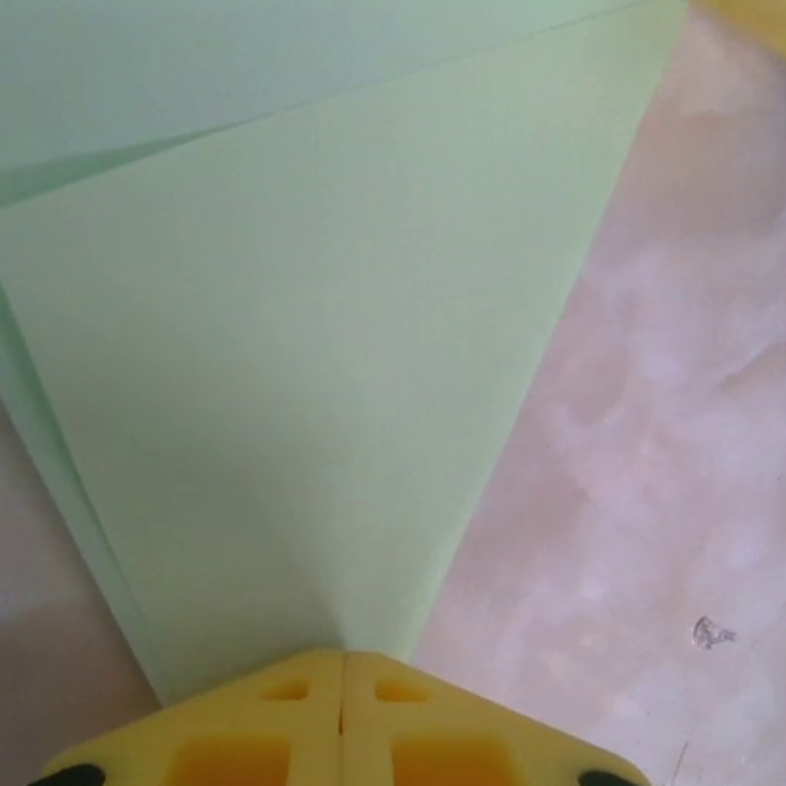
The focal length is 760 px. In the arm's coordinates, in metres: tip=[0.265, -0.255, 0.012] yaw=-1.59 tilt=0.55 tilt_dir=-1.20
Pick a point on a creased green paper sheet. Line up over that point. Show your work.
Creased green paper sheet: pixel (287, 316)
Spot straight below the gripper: (338, 684)
Gap right in the image ≈ -0.007 m
Gap up in the image ≈ 0.047 m
Image right, in the arm's axes = (cos(yaw), sin(yaw)) = (cos(-1.59), sin(-1.59)) = (-0.019, -1.000)
Image up, in the arm's axes = (-sin(yaw), cos(yaw)) = (1.000, -0.019)
Move = gap right · image right + gap up · image up = -0.007 · (-0.019, -1.000) + 0.047 · (1.000, -0.019) = (0.047, 0.006) m
Target = tip + move = (0.265, -0.255) + (0.047, 0.006) = (0.312, -0.249) m
Distance to move = √(0.047² + 0.006²) = 0.047 m
Lined up to begin with (within 0.02 m)? 0.047 ≥ 0.02, so no
